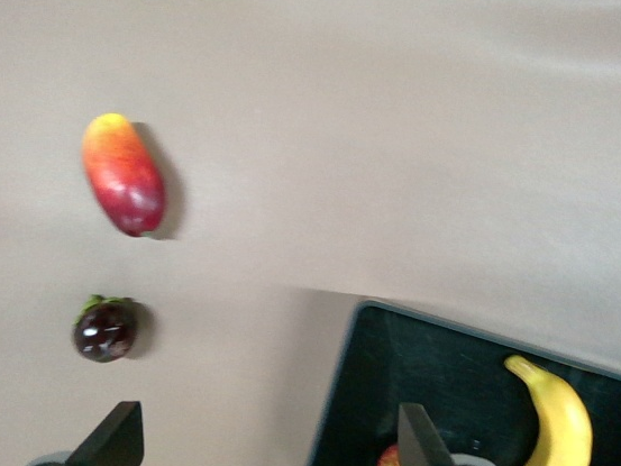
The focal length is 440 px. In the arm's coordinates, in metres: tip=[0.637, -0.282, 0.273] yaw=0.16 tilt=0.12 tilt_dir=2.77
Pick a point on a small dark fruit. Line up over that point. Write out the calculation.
Small dark fruit: at (106, 330)
Spot straight below the gripper: (317, 316)
Offset right in the image ≈ -0.201 m
Offset up in the image ≈ -0.006 m
Image right, in the arm's axes = (cos(yaw), sin(yaw)) = (cos(0.16), sin(0.16)) = (0.987, 0.159)
Image up, in the arm's axes = (-sin(yaw), cos(yaw)) = (-0.159, 0.987)
Move = offset right · image right + offset up · image up = -0.201 · (0.987, 0.159) + (-0.006) · (-0.159, 0.987) = (-0.197, -0.038) m
Goal = tip + move = (0.637, -0.282) + (-0.197, -0.038) = (0.440, -0.320) m
Distance to move = √((-0.197)² + (-0.038)²) = 0.201 m
Lined up before the move (within 0.02 m)? 0.201 ≥ 0.02, so no
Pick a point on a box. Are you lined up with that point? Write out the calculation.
Box: at (440, 365)
Spot straight below the gripper: (317, 316)
Offset right in the image ≈ 0.120 m
Offset up in the image ≈ -0.050 m
Image right, in the arm's axes = (cos(yaw), sin(yaw)) = (cos(0.16), sin(0.16)) = (0.987, 0.159)
Image up, in the arm's axes = (-sin(yaw), cos(yaw)) = (-0.159, 0.987)
Move = offset right · image right + offset up · image up = 0.120 · (0.987, 0.159) + (-0.050) · (-0.159, 0.987) = (0.126, -0.030) m
Goal = tip + move = (0.637, -0.282) + (0.126, -0.030) = (0.763, -0.312) m
Distance to move = √(0.126² + (-0.030)²) = 0.130 m
Lined up (within 0.02 m)? 0.130 ≥ 0.02, so no
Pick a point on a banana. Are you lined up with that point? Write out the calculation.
Banana: at (559, 426)
Spot straight below the gripper: (317, 316)
Offset right in the image ≈ 0.216 m
Offset up in the image ≈ -0.096 m
Image right, in the arm's axes = (cos(yaw), sin(yaw)) = (cos(0.16), sin(0.16)) = (0.987, 0.159)
Image up, in the arm's axes = (-sin(yaw), cos(yaw)) = (-0.159, 0.987)
Move = offset right · image right + offset up · image up = 0.216 · (0.987, 0.159) + (-0.096) · (-0.159, 0.987) = (0.228, -0.060) m
Goal = tip + move = (0.637, -0.282) + (0.228, -0.060) = (0.865, -0.342) m
Distance to move = √(0.228² + (-0.060)²) = 0.236 m
Lined up (within 0.02 m)? 0.236 ≥ 0.02, so no
